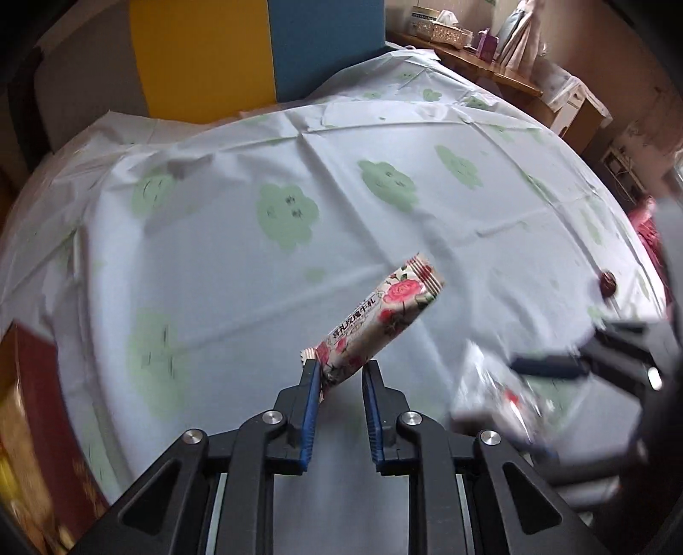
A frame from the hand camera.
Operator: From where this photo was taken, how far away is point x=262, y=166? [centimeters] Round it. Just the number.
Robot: 20
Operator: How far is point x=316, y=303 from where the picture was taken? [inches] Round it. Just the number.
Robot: 6
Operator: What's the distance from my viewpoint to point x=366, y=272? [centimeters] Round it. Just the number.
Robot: 17
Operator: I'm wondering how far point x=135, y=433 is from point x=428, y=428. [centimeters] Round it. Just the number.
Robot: 15
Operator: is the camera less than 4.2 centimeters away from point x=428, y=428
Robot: No.
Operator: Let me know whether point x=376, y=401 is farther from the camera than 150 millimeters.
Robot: No.
